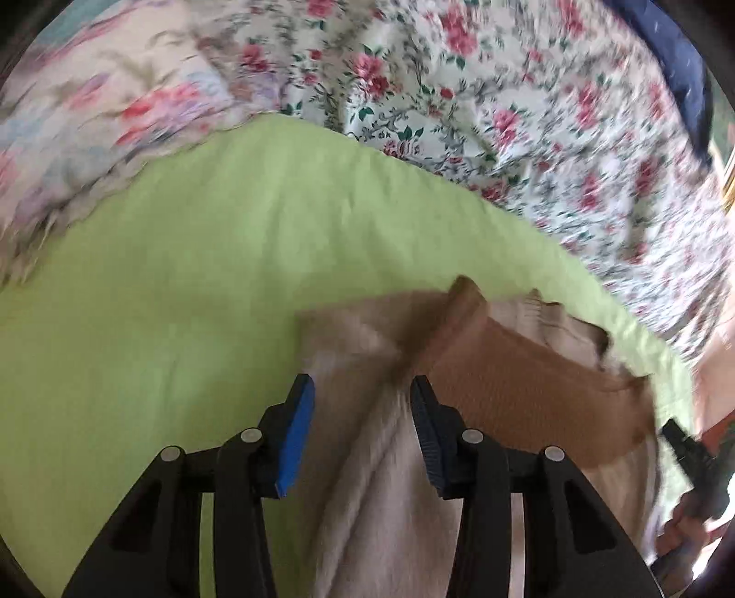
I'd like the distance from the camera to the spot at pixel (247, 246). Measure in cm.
The spot at pixel (247, 246) sits about 16.3 cm away.

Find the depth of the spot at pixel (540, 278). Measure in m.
Depth: 0.252 m.

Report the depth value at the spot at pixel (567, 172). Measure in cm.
23.5 cm from the camera.

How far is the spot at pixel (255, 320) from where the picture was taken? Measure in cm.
14.6 cm or so.

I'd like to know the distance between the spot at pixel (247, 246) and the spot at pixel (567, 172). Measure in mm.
Looks like 337 mm.

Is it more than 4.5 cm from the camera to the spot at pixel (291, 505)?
Yes

